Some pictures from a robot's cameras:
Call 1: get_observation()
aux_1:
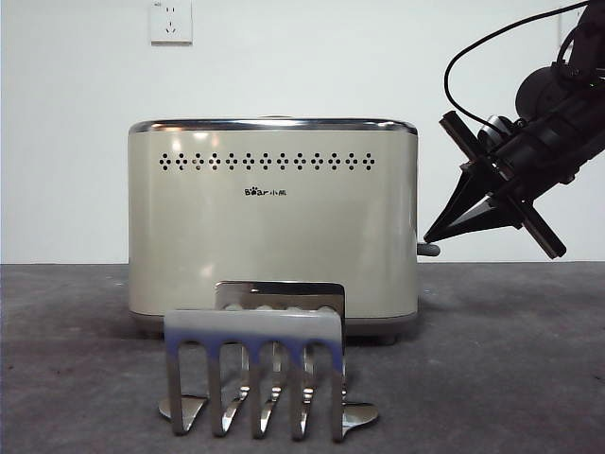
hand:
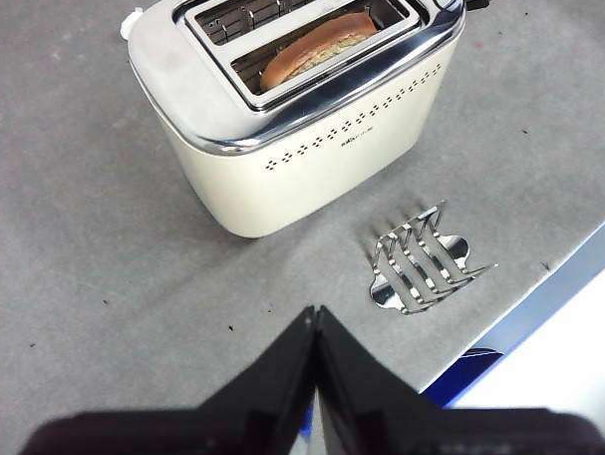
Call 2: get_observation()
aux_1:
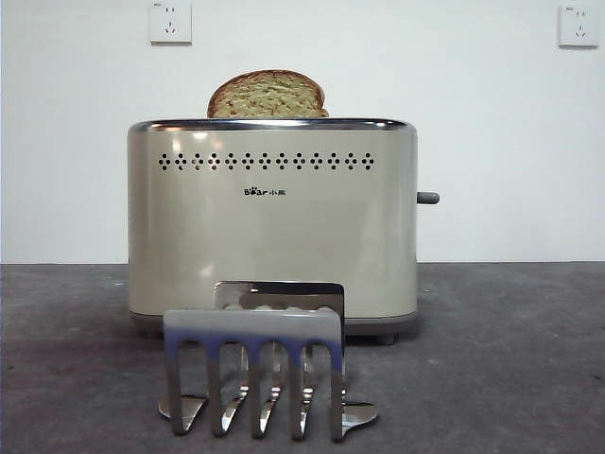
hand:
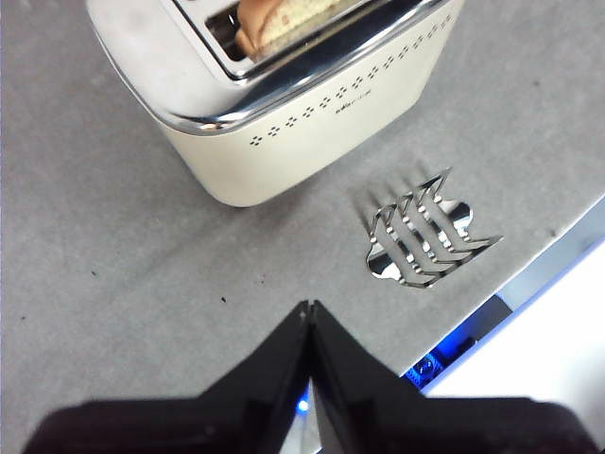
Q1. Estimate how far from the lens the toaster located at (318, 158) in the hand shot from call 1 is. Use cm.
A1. 35.9 cm.

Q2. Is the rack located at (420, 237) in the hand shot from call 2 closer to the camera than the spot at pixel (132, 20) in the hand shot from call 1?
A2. Yes.

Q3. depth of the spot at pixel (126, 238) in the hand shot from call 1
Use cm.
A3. 47.1 cm.

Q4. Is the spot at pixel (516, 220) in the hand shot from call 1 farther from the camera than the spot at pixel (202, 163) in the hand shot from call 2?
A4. Yes.

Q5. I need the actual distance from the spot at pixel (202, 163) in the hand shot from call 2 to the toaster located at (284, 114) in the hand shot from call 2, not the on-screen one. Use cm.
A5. 7.7 cm.

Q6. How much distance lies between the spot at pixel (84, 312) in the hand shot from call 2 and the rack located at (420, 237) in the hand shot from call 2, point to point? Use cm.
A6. 32.4 cm.

